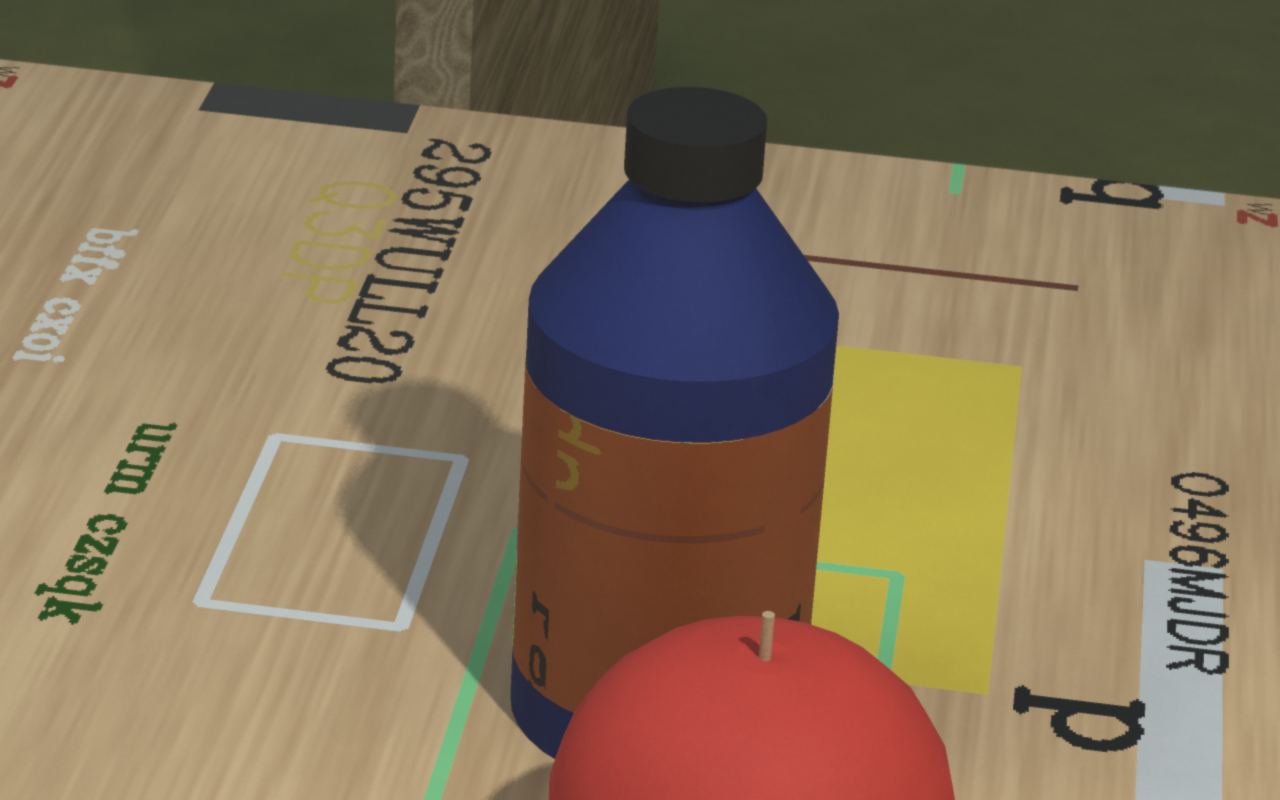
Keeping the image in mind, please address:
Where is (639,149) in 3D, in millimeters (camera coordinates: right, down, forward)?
(0, -53, 796)

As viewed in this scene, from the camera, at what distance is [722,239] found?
79.8 cm

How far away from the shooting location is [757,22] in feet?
9.049

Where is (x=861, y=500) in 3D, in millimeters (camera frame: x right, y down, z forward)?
(57, 26, 961)

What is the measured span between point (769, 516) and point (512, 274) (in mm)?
257

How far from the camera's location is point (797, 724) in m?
0.738

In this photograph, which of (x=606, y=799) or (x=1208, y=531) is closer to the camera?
(x=606, y=799)

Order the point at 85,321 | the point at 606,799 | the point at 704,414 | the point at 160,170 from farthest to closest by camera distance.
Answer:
the point at 160,170, the point at 85,321, the point at 704,414, the point at 606,799

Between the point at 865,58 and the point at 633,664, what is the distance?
6.500 ft

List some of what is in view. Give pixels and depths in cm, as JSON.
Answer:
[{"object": "bottle", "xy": [668, 411], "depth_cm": 79.8}]

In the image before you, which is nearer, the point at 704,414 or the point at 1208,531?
the point at 704,414

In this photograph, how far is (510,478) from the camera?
3.152 ft

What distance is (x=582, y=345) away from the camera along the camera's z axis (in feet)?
2.629

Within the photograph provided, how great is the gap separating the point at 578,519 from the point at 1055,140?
1826 millimetres

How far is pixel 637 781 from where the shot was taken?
738 mm

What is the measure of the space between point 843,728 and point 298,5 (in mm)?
2049

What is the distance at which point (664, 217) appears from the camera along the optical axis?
799 mm

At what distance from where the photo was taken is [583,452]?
2.659 feet
